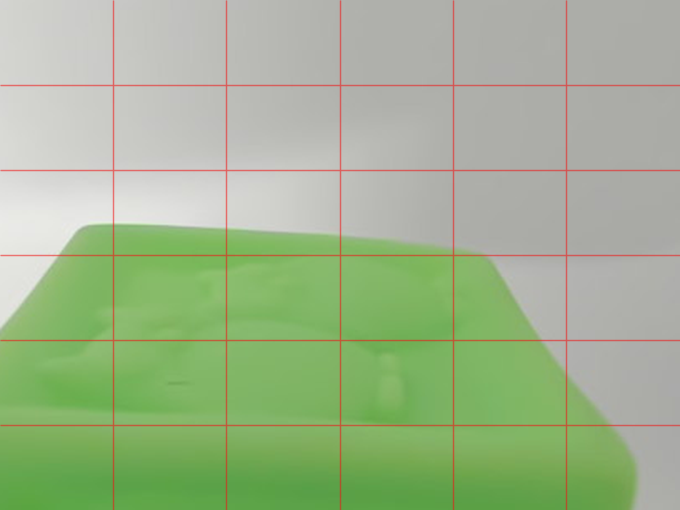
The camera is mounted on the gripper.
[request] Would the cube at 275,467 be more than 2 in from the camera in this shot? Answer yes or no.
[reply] yes
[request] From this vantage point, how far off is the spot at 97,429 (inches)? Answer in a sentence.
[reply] The spot at 97,429 sits about 2.6 in away.
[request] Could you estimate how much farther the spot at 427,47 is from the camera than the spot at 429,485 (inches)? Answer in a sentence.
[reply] The spot at 427,47 sits 4.6 in further back.
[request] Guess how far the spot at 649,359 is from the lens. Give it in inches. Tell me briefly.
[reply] Looks like 8.2 in.
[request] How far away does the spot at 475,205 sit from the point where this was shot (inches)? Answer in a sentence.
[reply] It's roughly 7.6 in from the lens.
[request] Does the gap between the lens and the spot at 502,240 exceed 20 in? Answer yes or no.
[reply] no
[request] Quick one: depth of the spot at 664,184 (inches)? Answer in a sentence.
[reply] The depth is 7.7 in.
